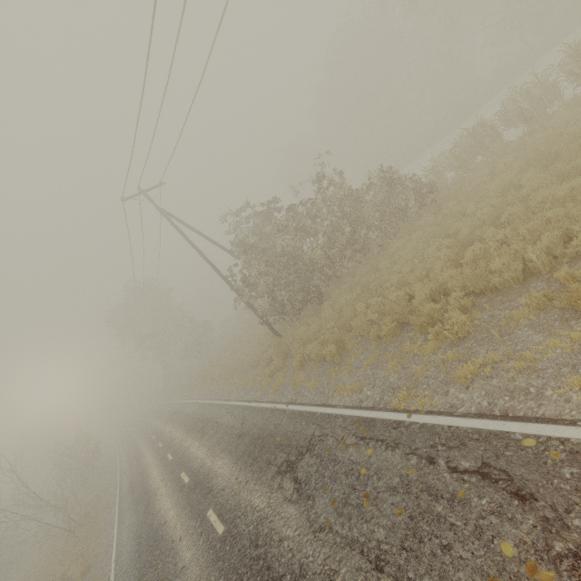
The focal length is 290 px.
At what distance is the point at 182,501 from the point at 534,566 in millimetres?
10843

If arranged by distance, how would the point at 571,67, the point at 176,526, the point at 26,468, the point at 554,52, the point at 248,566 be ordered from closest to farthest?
1. the point at 248,566
2. the point at 176,526
3. the point at 571,67
4. the point at 554,52
5. the point at 26,468

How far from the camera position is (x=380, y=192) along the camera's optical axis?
14867mm

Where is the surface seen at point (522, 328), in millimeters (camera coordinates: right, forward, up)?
(4332, 5426, -704)

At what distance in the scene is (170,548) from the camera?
28.2ft

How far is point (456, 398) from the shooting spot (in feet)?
17.5

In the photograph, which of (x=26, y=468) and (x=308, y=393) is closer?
(x=308, y=393)

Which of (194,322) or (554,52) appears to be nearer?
(554,52)

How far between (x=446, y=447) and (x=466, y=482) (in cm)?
64

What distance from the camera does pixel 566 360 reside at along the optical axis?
4.40 m

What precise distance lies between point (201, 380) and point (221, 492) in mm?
19467

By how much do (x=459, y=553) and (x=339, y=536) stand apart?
6.51ft

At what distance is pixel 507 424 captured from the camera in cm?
421

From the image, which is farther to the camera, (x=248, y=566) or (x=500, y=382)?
(x=248, y=566)

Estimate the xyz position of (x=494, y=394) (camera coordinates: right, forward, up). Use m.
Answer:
(3.40, 4.85, -1.74)

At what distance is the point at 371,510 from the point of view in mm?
4684

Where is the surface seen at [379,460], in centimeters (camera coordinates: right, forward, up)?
(164, 534, -313)

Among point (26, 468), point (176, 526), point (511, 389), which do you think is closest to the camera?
point (511, 389)

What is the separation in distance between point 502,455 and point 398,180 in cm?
1274

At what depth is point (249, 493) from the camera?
25.0 feet

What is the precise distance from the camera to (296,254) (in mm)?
16391

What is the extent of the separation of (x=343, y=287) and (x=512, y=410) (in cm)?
1060

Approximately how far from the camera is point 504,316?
5.97m
